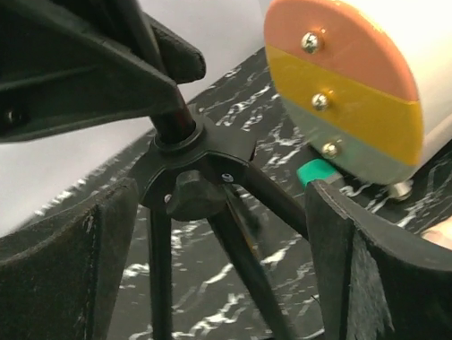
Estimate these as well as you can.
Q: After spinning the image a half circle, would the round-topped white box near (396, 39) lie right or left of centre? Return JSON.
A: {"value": "left"}
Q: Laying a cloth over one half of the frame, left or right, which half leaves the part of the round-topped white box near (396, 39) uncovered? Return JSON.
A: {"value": "left"}
